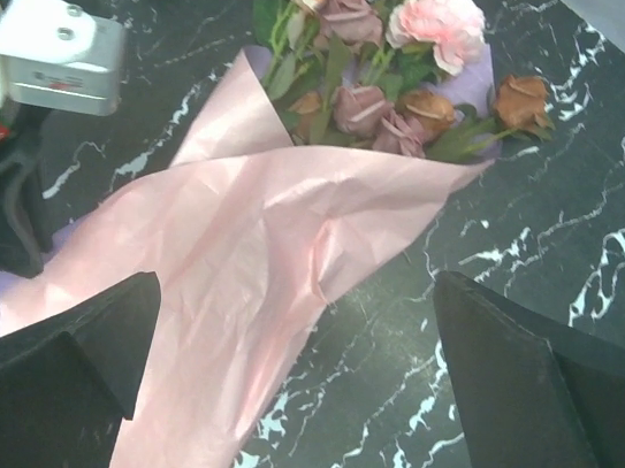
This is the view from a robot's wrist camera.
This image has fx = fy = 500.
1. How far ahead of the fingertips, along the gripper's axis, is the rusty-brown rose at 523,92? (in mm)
About 227 mm.
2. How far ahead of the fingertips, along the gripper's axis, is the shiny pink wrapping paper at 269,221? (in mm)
About 118 mm.
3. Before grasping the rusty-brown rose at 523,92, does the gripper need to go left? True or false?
false
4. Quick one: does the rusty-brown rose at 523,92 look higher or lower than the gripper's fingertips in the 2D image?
In the 2D image, the rusty-brown rose at 523,92 appears higher than the gripper's fingertips.
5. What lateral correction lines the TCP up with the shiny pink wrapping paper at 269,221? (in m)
About 0.017 m to the left, I think.
